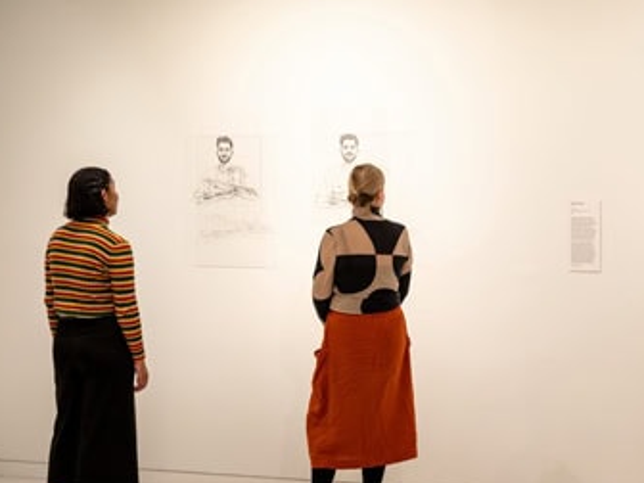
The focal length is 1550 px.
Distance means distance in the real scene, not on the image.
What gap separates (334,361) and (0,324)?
2836 millimetres

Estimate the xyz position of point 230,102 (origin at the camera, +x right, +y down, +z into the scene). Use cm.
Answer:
(-53, -80, 901)

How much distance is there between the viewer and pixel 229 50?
9008 mm

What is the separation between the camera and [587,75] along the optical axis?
813 centimetres

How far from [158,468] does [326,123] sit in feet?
7.57

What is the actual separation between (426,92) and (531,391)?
1731 millimetres

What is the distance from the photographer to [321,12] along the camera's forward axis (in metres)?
8.76

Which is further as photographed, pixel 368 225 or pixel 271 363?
pixel 271 363

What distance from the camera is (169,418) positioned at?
9.23m

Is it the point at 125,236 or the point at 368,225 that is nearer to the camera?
the point at 368,225

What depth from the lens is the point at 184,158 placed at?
9135mm

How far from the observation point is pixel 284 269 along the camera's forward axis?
29.2 ft

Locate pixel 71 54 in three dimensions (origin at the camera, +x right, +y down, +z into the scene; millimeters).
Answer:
(-1492, -1116, 9358)

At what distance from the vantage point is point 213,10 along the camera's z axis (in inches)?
356

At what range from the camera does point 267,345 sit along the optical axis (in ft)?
29.4

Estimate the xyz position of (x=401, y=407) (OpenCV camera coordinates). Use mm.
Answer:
(396, 825, 7710)

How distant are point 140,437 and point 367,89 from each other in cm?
251

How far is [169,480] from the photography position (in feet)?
30.3

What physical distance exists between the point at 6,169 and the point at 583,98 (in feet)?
11.8

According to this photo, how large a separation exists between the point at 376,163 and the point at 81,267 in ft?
6.14
